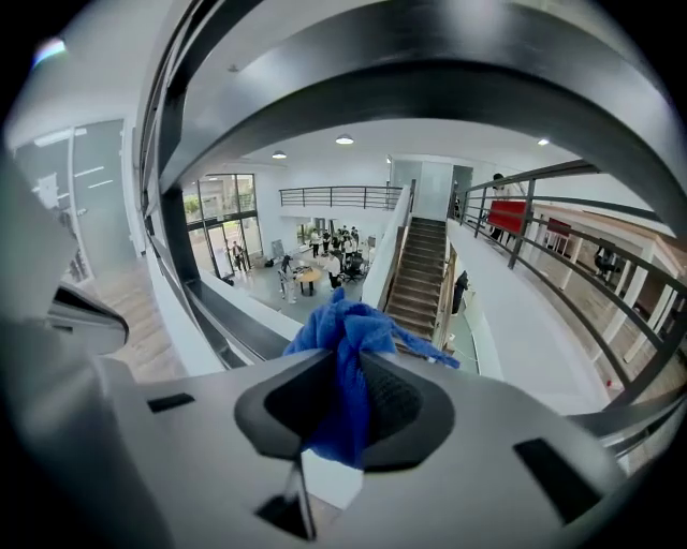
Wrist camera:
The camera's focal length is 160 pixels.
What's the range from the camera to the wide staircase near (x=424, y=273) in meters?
4.1 meters
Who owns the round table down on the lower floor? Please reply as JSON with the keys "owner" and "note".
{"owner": null, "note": "The photo can't show who owns the table."}
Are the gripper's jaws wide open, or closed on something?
Closed on something
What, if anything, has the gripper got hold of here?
It is holding a crumpled piece of blue cloth.
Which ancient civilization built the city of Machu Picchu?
The Inca
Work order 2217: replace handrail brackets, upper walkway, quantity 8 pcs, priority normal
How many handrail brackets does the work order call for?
The work order calls for 8 pcs of handrail brackets.
